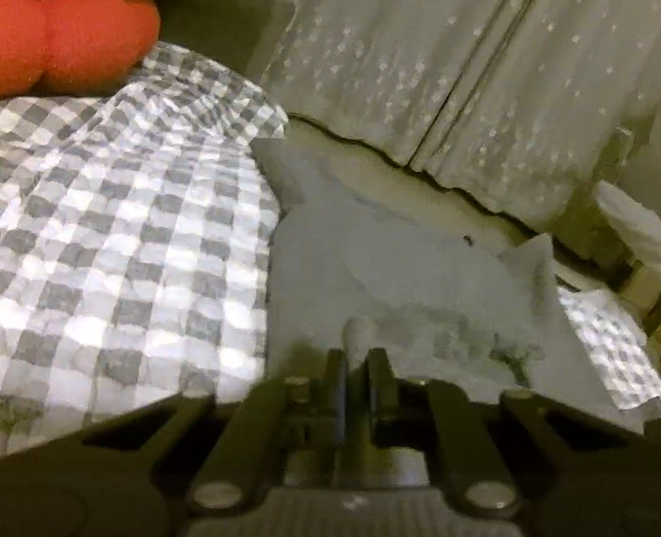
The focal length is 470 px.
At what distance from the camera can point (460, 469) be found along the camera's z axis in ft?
0.214

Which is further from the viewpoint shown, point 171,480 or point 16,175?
point 16,175

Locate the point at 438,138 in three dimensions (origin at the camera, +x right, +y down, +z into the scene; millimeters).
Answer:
(435, -523, 1798)

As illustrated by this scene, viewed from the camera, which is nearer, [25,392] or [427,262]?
[25,392]

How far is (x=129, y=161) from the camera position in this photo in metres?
0.277

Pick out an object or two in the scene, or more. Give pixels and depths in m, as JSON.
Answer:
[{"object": "grey garment", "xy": [409, 272], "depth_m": 0.307}, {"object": "checked quilt", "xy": [47, 209], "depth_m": 0.213}]

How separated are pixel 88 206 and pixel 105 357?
0.334 feet

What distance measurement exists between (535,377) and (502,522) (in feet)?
0.818

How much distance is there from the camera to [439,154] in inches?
72.25

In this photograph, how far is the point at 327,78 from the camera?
1727 mm

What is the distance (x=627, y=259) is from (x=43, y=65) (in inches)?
69.89

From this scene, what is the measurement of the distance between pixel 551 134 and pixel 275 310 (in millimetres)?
1875

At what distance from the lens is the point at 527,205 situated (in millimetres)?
1911

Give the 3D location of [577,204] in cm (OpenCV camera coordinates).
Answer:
(107.0, -27.2, 180.8)

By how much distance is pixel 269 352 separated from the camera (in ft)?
0.689

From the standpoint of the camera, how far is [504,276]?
38.6cm

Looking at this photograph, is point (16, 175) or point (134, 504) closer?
point (134, 504)

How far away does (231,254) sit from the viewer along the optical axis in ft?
0.833
